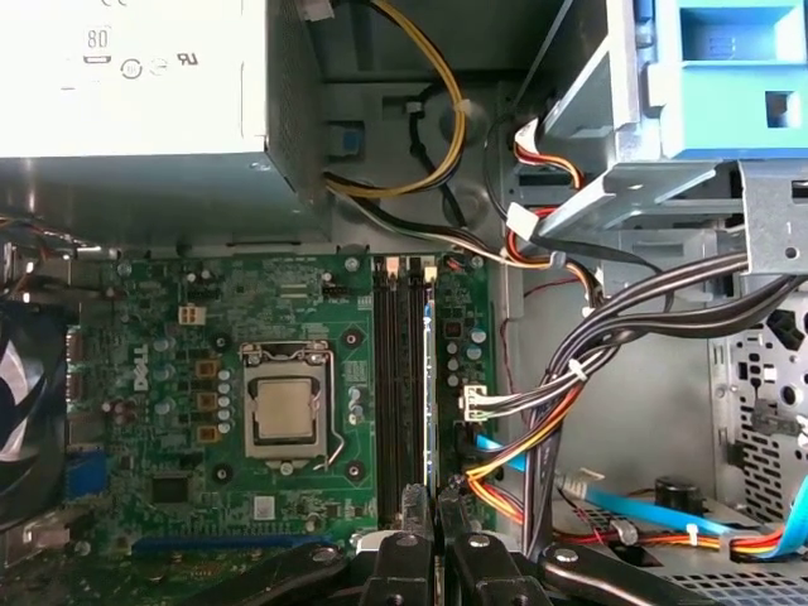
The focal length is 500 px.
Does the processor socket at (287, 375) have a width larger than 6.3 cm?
No.
